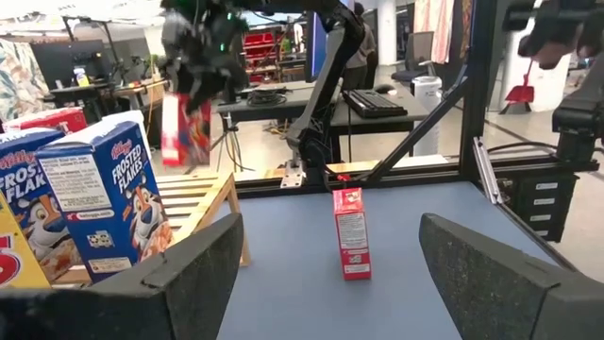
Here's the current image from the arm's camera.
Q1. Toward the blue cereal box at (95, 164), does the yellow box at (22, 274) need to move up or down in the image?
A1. up

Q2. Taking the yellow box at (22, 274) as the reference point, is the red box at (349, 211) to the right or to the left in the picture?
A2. right

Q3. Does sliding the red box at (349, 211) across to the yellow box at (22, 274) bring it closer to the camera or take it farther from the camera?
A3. closer

